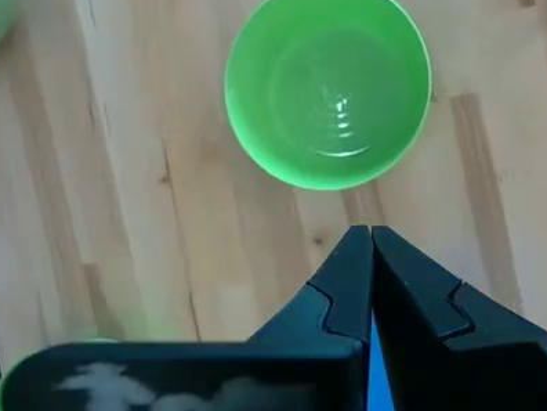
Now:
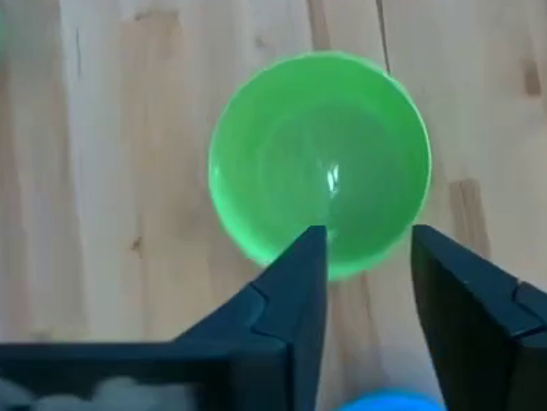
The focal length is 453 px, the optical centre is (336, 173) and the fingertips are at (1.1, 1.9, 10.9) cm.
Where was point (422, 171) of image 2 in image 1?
[423, 87]
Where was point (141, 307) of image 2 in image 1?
[177, 237]
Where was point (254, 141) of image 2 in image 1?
[265, 72]
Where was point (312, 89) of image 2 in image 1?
[315, 16]
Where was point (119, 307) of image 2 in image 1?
[157, 240]
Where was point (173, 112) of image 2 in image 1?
[186, 52]
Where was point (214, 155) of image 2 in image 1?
[230, 88]
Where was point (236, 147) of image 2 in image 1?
[249, 79]
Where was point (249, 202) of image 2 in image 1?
[266, 130]
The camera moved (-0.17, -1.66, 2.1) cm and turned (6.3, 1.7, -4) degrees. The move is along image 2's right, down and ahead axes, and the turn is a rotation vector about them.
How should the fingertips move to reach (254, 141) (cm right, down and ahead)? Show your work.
Match in image 1: (265, 72)
Lens distortion: small
Corrected for the turn = (265, 72) rotated by (-6.3, -1.7, 4) degrees = (258, 118)
Parallax in y = 118 - 141 = -23 px
Pixels from centre = 118 - 173 = -55 px
Depth = (focal length * move down - pixels from centre * move ahead) / parallax = (453 * (-1.66) - (-55) * 2.1) / (-23) = (-751.98 - (-115.5)) / (-23) = -636.48 / (-23) = 27.7 cm
Right of the camera = (x - centre x) * depth / focal length = (254 - 336) * 27.7 / 453 = -5.0 cm
Down from the camera = (y - centre y) * depth / focal length = (141 - 173) * 27.7 / 453 = -2.0 cm
Offset = (right, down, depth) - fingertips = (-5.0, -2.0, 27.7) - (1.1, 1.9, 10.9) = (-6.1, -3.9, 16.8) cm
Is that point where the fingertips would close? no
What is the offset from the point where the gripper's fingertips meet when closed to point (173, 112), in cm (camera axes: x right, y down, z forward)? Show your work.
Match in image 1: (186, 52)
Lens distortion: small
Corrected for the turn = (186, 52) rotated by (-6.3, -1.7, 4) degrees = (182, 93)
Parallax in y = 93 - 112 = -19 px
Pixels from centre = 93 - 173 = -80 px
Depth = (focal length * move down - pixels from centre * move ahead) / parallax = (453 * (-1.66) - (-80) * 2.1) / (-19) = (-751.98 - (-168)) / (-19) = -583.98 / (-19) = 30.7 cm
Right of the camera = (x - centre x) * depth / focal length = (173 - 336) * 30.7 / 453 = -11.0 cm
Down from the camera = (y - centre y) * depth / focal length = (112 - 173) * 30.7 / 453 = -4.1 cm
Offset = (right, down, depth) - fingertips = (-11.0, -4.1, 30.7) - (1.1, 1.9, 10.9) = (-12.1, -6.0, 19.8) cm
Is that point where the fingertips would close? no
